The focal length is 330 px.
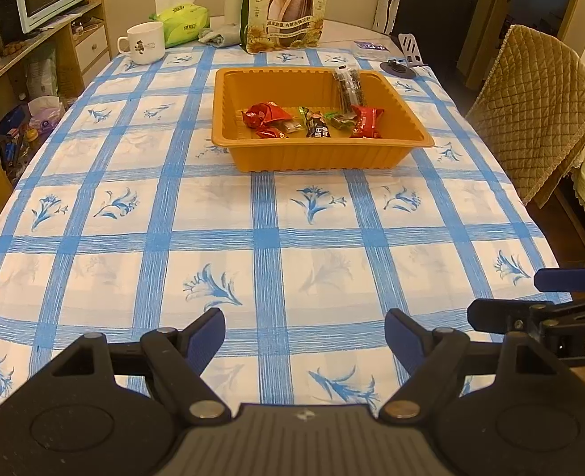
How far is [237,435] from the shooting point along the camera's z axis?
0.175 ft

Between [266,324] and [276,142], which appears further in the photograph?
[276,142]

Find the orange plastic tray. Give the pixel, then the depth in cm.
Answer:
[323,158], 40.5 cm

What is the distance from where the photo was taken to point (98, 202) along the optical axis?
14.60 inches

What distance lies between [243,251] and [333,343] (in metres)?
0.132

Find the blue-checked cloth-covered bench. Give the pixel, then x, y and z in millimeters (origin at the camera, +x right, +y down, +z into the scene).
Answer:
(268,236), at (-26, -2, 360)

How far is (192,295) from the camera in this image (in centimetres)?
31.0

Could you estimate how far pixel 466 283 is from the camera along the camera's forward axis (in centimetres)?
34.0

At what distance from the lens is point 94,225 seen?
1.148 feet

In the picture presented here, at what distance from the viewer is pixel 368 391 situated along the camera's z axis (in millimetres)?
265

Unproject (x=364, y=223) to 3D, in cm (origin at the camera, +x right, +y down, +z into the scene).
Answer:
(8.3, -1.7, 38.2)

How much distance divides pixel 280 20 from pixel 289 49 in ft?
0.275

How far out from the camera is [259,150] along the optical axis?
37.7 centimetres

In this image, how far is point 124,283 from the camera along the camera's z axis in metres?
0.309

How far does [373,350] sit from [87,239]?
1.095 ft

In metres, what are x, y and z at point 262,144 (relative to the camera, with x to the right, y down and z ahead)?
(-0.034, -0.102, 0.354)

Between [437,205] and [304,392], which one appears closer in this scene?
[304,392]

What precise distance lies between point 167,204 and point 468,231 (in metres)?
0.378

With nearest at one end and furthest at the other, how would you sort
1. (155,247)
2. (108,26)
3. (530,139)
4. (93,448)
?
1. (93,448)
2. (155,247)
3. (530,139)
4. (108,26)
